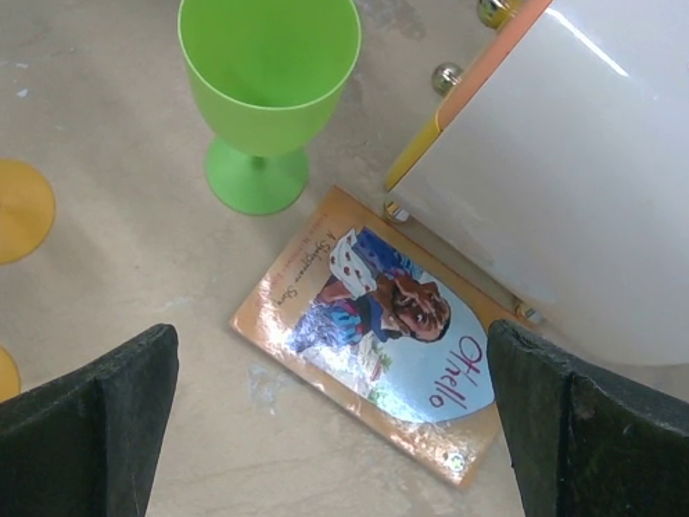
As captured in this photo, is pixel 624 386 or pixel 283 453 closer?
pixel 624 386

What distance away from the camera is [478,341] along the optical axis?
400 mm

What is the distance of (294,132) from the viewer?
26.5 cm

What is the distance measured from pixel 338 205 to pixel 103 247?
169 millimetres

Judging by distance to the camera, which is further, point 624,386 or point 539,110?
point 539,110

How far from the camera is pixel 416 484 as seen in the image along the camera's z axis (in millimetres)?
375

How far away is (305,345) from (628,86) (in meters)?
0.25

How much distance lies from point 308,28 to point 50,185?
217 millimetres

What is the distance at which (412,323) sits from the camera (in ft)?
1.29

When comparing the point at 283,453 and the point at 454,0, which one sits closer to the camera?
the point at 283,453

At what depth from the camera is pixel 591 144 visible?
0.21m

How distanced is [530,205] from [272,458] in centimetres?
23.6

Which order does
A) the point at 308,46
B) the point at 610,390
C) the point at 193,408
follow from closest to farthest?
the point at 610,390 < the point at 308,46 < the point at 193,408

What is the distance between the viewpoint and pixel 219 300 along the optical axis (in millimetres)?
379

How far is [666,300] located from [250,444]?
260 millimetres

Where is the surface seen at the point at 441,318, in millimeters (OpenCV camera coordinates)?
(71, 44, 399)

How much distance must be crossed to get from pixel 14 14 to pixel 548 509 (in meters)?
0.47

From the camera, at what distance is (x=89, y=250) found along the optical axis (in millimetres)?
370

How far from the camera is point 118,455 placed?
0.352ft

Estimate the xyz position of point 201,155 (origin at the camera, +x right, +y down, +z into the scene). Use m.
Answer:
(-0.105, -0.075, 0.400)

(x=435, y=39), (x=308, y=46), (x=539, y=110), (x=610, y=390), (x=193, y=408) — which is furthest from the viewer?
(x=435, y=39)

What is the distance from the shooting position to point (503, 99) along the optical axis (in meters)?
0.22

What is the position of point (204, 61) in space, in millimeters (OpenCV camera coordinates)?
(-72, -101, 279)
